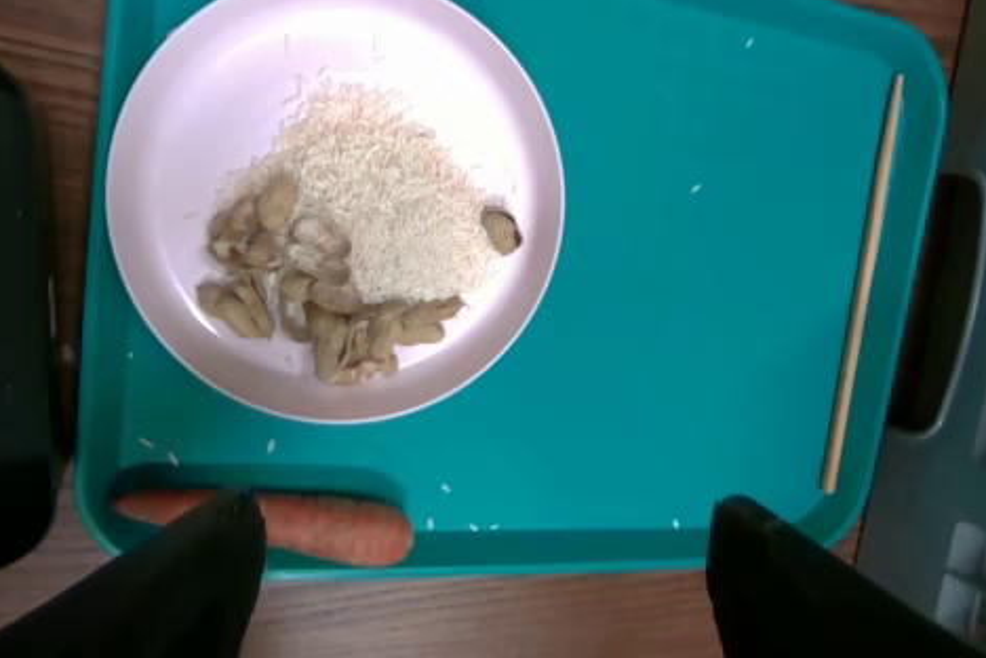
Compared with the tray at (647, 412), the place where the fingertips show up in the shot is lower.
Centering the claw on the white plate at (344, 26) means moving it 0.059m to the left and 0.042m up.
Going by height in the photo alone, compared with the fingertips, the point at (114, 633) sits lower.
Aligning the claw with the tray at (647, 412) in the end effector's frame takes 0.084m to the right and 0.149m down.
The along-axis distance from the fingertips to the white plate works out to 0.229m.
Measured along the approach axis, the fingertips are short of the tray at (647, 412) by 0.223m.
